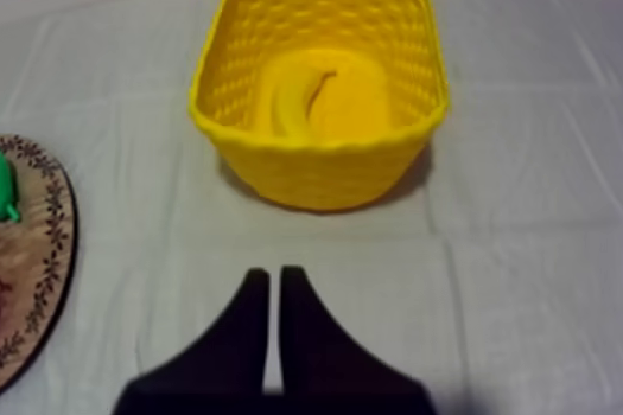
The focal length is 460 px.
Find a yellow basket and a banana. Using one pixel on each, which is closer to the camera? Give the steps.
Yellow basket: pixel (320, 164), depth ≈ 29.4 cm
Banana: pixel (291, 102), depth ≈ 42.9 cm
Compare the depths: 29.4 < 42.9
Closer: yellow basket
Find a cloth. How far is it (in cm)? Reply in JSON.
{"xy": [546, 283], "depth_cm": 32.6}
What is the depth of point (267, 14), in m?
0.421
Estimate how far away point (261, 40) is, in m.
0.438
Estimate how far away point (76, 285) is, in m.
0.354
